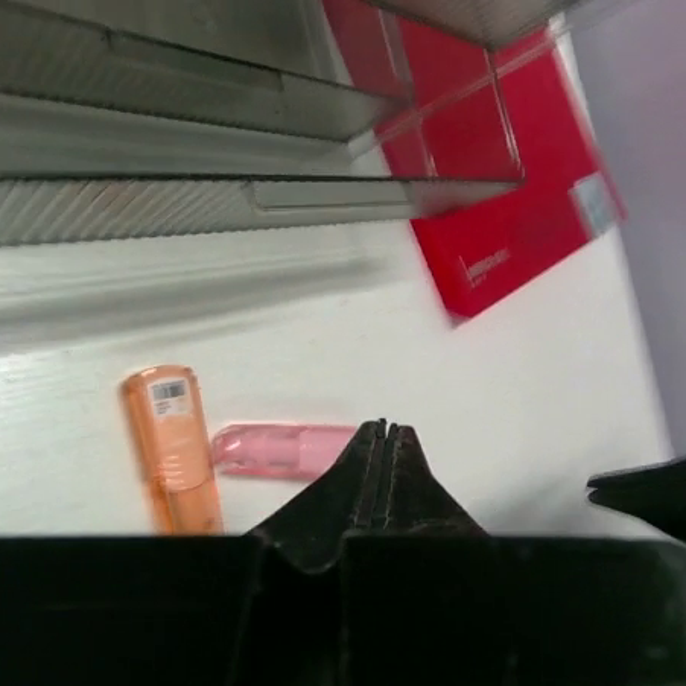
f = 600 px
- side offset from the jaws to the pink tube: 46 mm left
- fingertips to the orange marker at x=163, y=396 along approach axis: 55 mm
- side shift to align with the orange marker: 89 mm left
